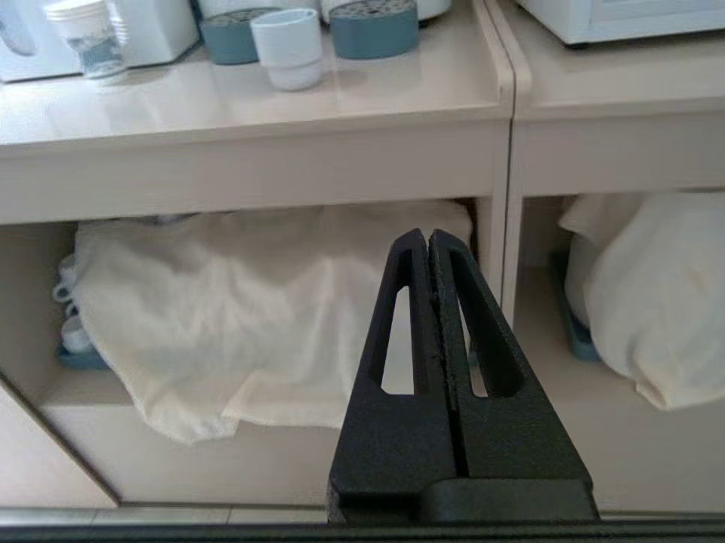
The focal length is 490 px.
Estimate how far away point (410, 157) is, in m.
0.515
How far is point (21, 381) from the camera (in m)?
0.852
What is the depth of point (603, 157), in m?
0.502
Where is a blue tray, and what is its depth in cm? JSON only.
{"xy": [578, 332], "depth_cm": 84.0}
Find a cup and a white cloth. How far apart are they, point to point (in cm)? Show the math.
Cup: at (285, 31), depth ≈ 52.2 cm
White cloth: at (722, 287), depth ≈ 70.1 cm
Offset in the image plane ≈ 65.5 cm
Depth offset = 70.1 − 52.2 = 17.9 cm
Total distance = √(offset in the image plane² + depth offset²) = √(65.5² + 17.9²) = 67.9 cm
